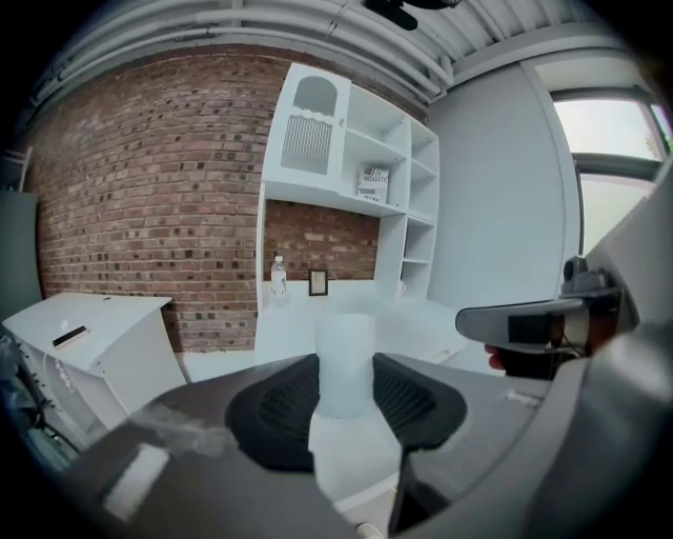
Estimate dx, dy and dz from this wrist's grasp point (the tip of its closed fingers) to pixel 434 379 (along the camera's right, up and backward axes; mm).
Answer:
(34, 6, 54)

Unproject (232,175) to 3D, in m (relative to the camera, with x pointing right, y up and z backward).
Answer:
(-0.552, 0.501, -0.647)

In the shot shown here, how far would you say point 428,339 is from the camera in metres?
0.507

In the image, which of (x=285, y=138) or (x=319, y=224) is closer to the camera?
(x=285, y=138)

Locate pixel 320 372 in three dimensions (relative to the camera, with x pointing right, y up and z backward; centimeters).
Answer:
(-1.3, -6.7, -9.5)

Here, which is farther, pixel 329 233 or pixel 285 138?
pixel 329 233

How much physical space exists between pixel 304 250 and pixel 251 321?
1.721 ft

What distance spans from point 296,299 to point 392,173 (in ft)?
2.926

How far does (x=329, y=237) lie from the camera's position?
36.90 inches

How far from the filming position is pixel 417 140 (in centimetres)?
84.2

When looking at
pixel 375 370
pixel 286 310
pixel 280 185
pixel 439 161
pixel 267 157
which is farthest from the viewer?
pixel 439 161

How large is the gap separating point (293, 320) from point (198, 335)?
69.3 cm

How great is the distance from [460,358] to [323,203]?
1.076 meters

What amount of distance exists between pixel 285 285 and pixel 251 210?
45.0cm

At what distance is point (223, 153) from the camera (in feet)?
1.950

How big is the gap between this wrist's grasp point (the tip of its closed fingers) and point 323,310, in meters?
0.605

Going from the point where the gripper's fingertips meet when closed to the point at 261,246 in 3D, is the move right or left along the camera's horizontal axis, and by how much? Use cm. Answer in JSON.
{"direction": "left", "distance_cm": 31.1}

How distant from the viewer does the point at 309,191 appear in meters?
0.586

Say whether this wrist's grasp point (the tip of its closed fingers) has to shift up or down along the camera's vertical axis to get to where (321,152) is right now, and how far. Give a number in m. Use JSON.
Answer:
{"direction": "up", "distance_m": 0.525}

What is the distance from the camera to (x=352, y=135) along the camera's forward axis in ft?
1.909

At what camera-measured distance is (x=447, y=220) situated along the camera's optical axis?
103.1 cm

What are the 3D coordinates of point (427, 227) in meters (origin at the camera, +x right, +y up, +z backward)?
(0.567, 0.291, -0.935)

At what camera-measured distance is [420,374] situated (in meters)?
0.064

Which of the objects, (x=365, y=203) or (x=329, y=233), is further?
(x=329, y=233)

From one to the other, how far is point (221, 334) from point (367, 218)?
1.165m

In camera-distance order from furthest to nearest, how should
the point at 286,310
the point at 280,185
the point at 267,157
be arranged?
1. the point at 286,310
2. the point at 280,185
3. the point at 267,157

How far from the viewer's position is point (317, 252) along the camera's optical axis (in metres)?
0.925
